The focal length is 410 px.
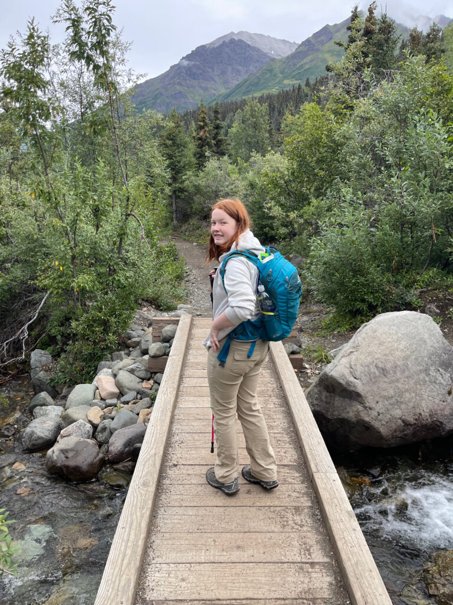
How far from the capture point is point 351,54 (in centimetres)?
1557

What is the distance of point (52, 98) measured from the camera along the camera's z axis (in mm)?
7559

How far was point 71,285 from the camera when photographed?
768cm

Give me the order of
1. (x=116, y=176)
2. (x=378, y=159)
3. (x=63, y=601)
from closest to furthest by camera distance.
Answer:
(x=63, y=601) < (x=378, y=159) < (x=116, y=176)

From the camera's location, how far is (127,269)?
8.66 metres

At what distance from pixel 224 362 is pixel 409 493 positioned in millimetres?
3425

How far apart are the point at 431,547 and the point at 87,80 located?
21259 mm

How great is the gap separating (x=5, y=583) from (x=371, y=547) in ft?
11.5

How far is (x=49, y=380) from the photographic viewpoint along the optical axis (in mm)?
8102

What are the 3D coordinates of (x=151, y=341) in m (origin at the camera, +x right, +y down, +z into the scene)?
(-1.44, 0.76, 7.88)

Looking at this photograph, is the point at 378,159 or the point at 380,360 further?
the point at 378,159

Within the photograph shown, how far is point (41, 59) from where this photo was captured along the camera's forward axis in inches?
281

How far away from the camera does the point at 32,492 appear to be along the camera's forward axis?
5098 millimetres

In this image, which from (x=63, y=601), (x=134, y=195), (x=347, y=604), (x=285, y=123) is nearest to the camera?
(x=347, y=604)

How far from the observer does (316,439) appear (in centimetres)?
375

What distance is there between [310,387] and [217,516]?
2969 millimetres

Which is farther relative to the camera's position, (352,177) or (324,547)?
(352,177)

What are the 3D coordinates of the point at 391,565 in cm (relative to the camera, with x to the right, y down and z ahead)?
(155, 247, 383)

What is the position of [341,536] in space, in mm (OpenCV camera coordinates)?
(765, 1548, 2709)

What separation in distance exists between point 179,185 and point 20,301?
24466 mm

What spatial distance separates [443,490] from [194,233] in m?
28.1

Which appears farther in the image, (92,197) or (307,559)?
(92,197)

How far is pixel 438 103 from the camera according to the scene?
10.0 meters
